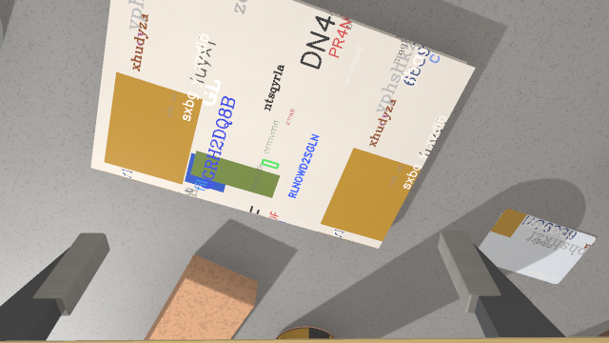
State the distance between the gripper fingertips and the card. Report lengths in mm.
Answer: 293 mm
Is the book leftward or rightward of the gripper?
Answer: left
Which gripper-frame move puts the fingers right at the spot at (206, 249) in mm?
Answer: left by 70 mm, then down by 140 mm, then forward by 165 mm
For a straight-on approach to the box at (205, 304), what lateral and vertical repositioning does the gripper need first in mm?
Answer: left by 70 mm, then down by 172 mm
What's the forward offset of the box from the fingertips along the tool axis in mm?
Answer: 135 mm
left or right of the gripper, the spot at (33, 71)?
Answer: left
